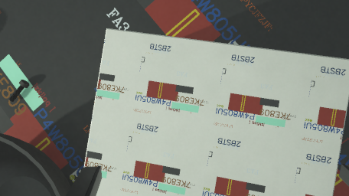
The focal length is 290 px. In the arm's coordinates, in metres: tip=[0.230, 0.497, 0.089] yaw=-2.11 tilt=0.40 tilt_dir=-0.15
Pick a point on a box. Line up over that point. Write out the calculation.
Box: at (214, 140)
Going straight down, the gripper lands at: (217, 151)
Offset right in the picture ≈ -0.001 m
Offset up in the picture ≈ 0.006 m
Picture right, in the arm's axes = (cos(yaw), sin(yaw)) = (cos(-2.11), sin(-2.11)) = (-0.513, -0.858)
Picture up, in the arm's axes = (-sin(yaw), cos(yaw)) = (0.858, -0.513)
Move = offset right * picture right + offset up * picture up = -0.001 * (-0.513, -0.858) + 0.006 * (0.858, -0.513) = (0.006, -0.002) m
Goal = tip + move = (0.230, 0.497) + (0.006, -0.002) = (0.236, 0.495) m
Distance to move = sqrt(0.006^2 + (-0.002)^2) = 0.006 m
Already lined up (within 0.02 m)? 0.006 < 0.02, so yes
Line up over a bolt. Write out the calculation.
Bolt: at (19, 90)
Going straight down, the gripper lands at: (217, 151)
Offset right in the picture ≈ -0.198 m
Offset up in the picture ≈ 0.046 m
Picture right, in the arm's axes = (cos(yaw), sin(yaw)) = (cos(-2.11), sin(-2.11)) = (-0.513, -0.858)
Picture up, in the arm's axes = (-sin(yaw), cos(yaw)) = (0.858, -0.513)
Move = offset right * picture right + offset up * picture up = -0.198 * (-0.513, -0.858) + 0.046 * (0.858, -0.513) = (0.141, 0.146) m
Goal = tip + move = (0.230, 0.497) + (0.141, 0.146) = (0.371, 0.643) m
Distance to move = sqrt(0.141^2 + 0.146^2) = 0.203 m
Already lined up (within 0.02 m)? 0.203 >= 0.02, so no
